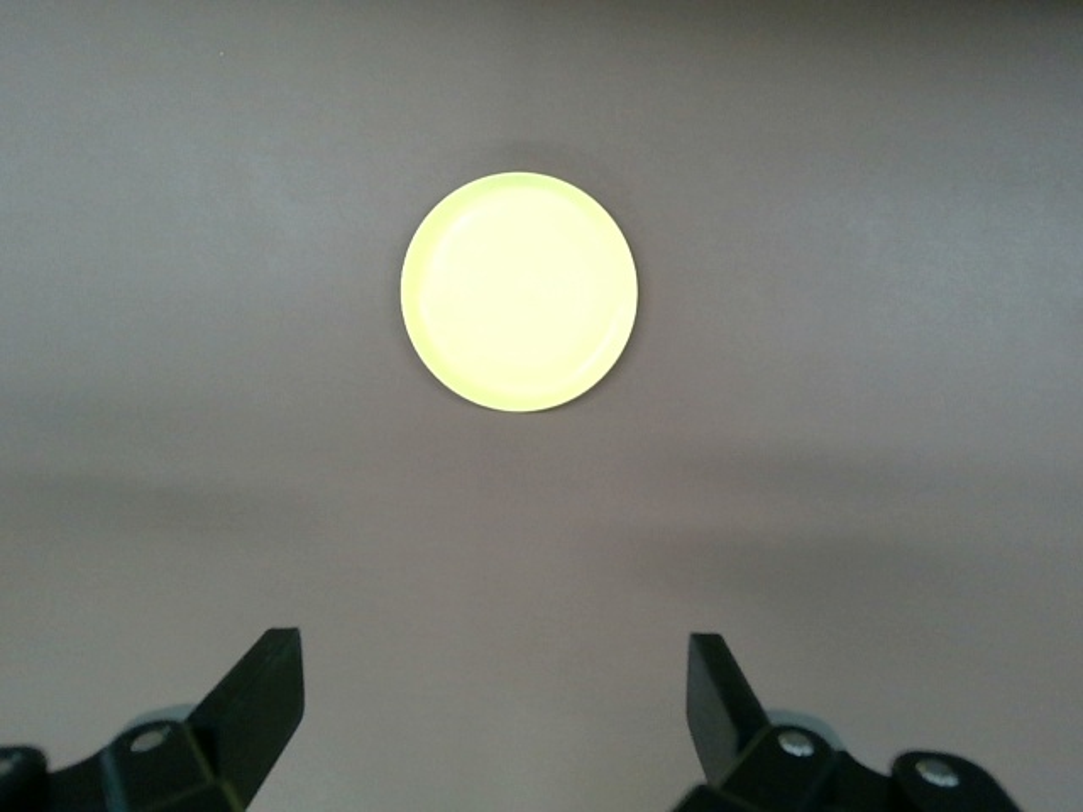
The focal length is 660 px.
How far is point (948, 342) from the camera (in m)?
0.53
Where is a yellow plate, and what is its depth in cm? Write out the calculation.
Location: (520, 291)
Edges: (519, 173), (519, 410)
Span in the image = 410 − 173 = 237 px
Physical span ≈ 18.7 cm
Depth = focal length × physical span ÷ span in the image = 660 × 18.7 ÷ 237 = 52.1 cm
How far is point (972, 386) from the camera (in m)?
0.54
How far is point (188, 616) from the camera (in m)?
0.58
